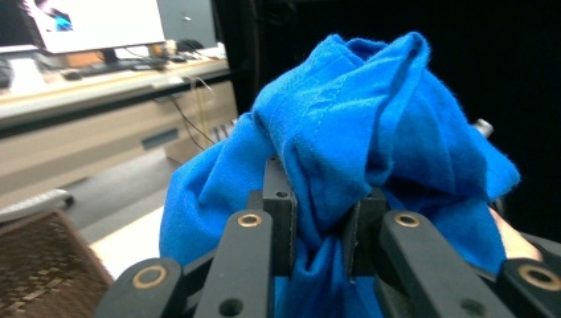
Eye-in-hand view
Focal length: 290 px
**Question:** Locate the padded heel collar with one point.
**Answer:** no padded heel collar in view

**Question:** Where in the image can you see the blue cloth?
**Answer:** column 371, row 133

